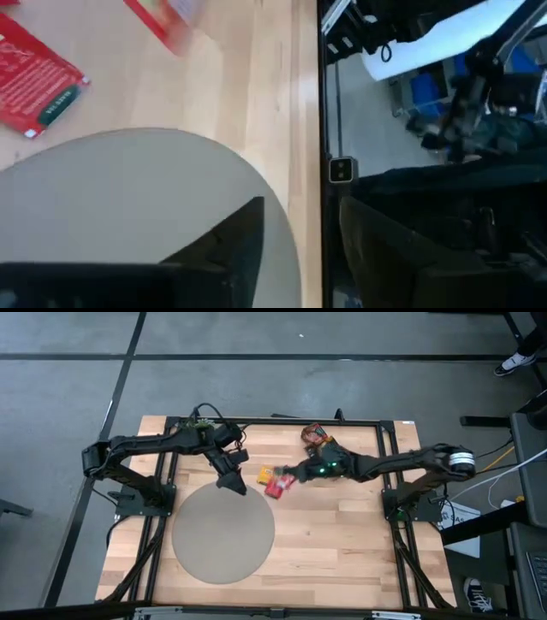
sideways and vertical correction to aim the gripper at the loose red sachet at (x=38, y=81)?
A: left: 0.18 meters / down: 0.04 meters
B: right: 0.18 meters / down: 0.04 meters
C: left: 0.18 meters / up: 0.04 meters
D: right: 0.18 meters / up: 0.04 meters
C: left: 0.18 meters / up: 0.04 meters

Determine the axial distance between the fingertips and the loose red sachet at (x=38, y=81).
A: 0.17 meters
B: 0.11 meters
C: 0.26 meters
B: 0.11 meters

